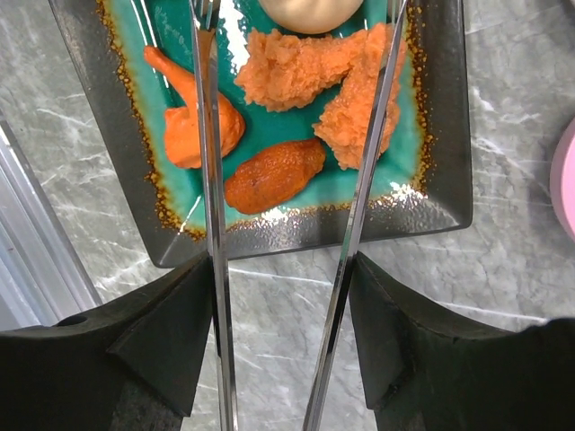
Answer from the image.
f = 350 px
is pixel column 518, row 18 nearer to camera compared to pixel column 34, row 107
yes
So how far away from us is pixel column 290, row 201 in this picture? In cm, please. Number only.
22
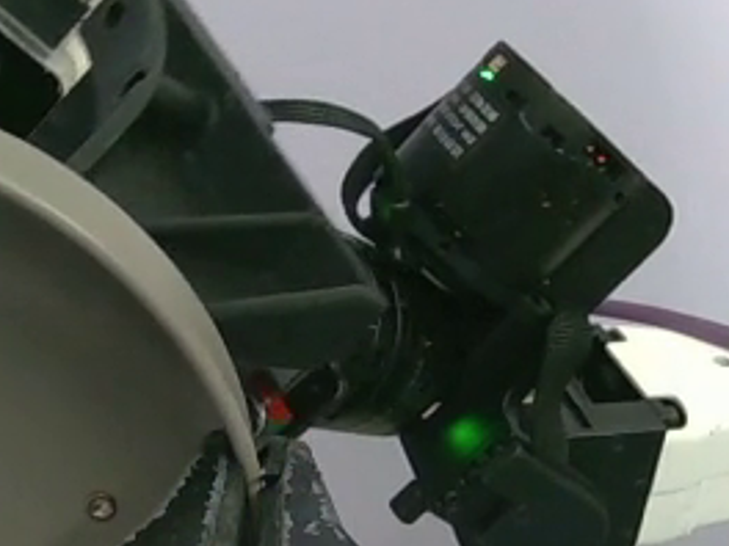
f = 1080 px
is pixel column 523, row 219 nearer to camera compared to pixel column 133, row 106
no
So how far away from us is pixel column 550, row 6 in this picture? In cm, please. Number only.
73
